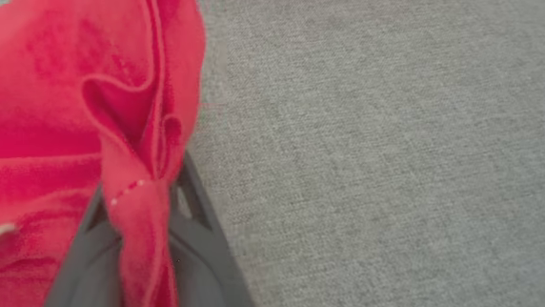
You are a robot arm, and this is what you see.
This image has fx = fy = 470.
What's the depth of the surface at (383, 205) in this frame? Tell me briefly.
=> About 6.4 inches.
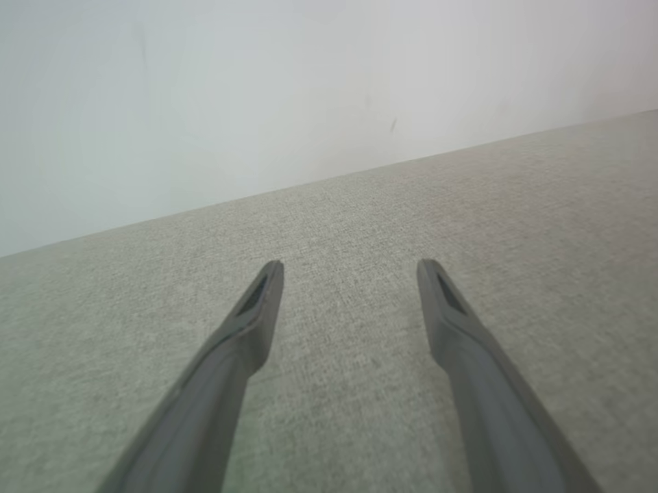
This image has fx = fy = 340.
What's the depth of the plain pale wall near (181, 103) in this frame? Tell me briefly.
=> About 15.4 inches.
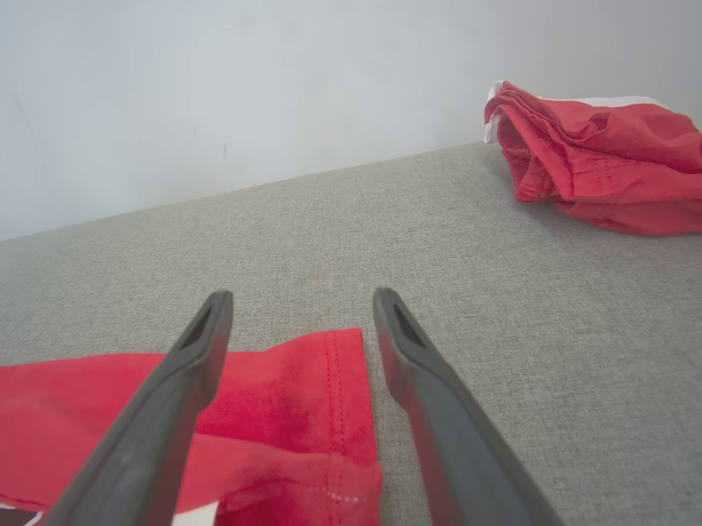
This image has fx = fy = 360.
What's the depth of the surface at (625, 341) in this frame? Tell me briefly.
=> About 6.6 inches.
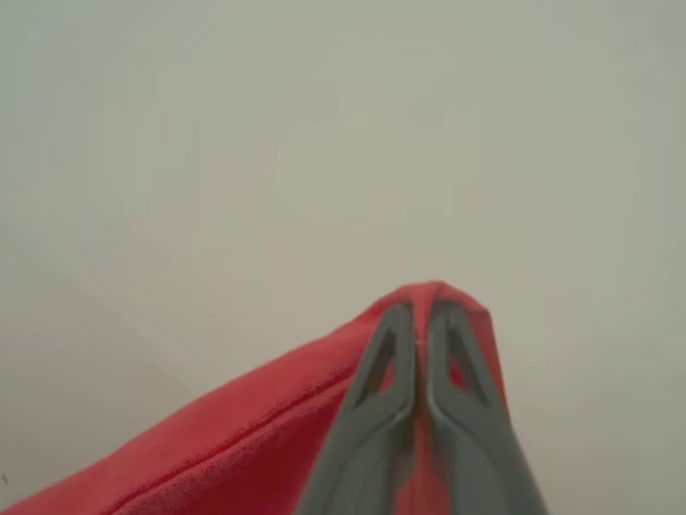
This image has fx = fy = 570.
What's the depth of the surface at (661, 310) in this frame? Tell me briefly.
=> About 10.8 inches.
